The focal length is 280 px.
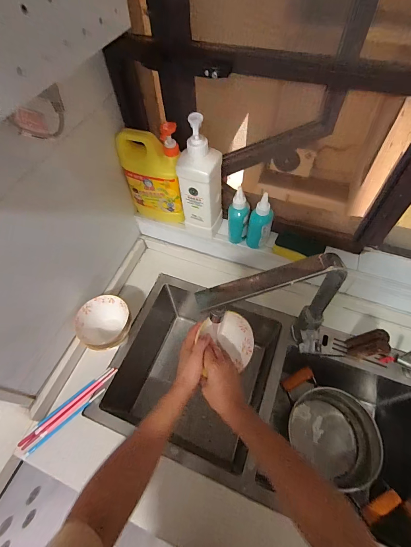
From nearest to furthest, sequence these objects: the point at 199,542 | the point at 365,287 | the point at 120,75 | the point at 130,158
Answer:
the point at 199,542
the point at 120,75
the point at 130,158
the point at 365,287

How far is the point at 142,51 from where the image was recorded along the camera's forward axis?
0.525 m

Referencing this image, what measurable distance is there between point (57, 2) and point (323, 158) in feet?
2.830

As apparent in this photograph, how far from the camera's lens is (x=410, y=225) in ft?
3.895

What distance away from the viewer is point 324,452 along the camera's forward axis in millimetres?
739

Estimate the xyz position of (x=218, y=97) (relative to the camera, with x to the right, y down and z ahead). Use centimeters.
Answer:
(3.9, -54.7, 86.3)

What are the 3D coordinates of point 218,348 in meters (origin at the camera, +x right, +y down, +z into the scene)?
(0.025, 0.145, 0.539)

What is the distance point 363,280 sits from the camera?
68.7 centimetres

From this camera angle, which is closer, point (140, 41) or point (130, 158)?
point (140, 41)

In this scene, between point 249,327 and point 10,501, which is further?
point 10,501

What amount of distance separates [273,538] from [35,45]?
0.730 meters

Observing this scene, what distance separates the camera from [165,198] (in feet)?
2.235

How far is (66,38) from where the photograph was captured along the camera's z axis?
0.819 ft

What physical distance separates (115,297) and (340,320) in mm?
574

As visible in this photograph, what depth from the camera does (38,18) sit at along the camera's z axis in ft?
0.731

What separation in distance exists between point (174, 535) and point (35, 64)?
70.6cm

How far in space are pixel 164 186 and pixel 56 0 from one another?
1.377ft

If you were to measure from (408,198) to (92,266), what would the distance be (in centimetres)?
71.4

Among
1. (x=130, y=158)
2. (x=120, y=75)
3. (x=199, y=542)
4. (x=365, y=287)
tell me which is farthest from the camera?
(x=365, y=287)

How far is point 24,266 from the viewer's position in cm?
54.6

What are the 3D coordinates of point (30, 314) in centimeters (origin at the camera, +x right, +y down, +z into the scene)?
(-37.1, 8.8, 58.9)

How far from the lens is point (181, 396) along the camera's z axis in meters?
0.464
